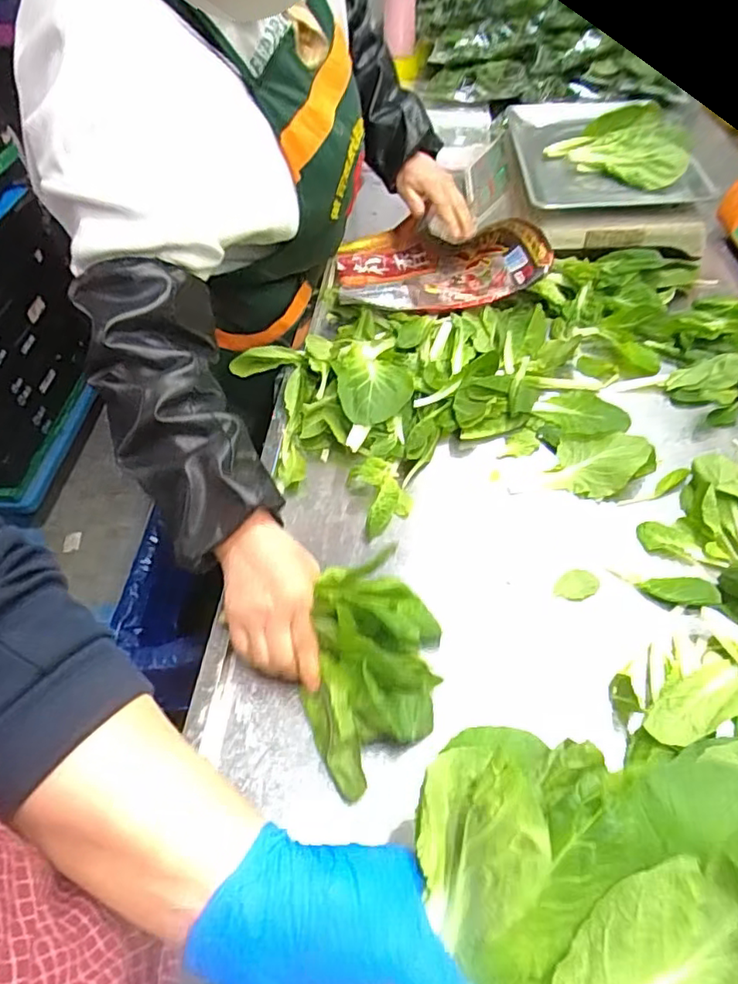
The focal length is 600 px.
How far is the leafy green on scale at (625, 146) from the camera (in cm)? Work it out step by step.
Opposite edges: (549, 144), (676, 182)
Actual size ≈ 19.3 cm
Apparent size = √((676 - 549)² + (182 - 144)²) = 133 px
Distance from the camera = focal length · actual size / apparent size = 600 · 19.3 / 133 = 87.1 cm
